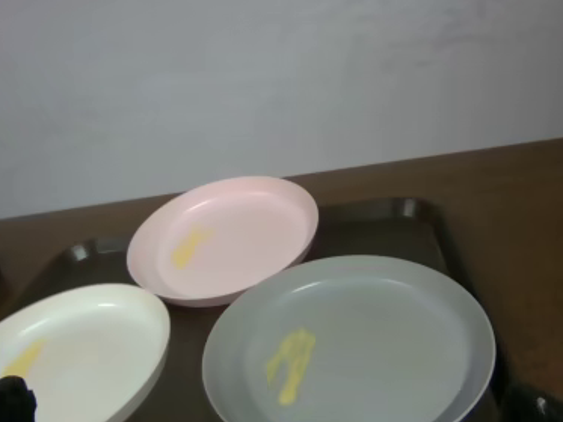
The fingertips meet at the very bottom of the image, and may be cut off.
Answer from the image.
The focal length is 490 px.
- Tell me the sideways offset of the pinkish-white plate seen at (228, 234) relative to the end effector.
- left by 0.04 metres
- Would moving the gripper 0.7 metres in its pointing direction leave it still before the pinkish-white plate?
- no
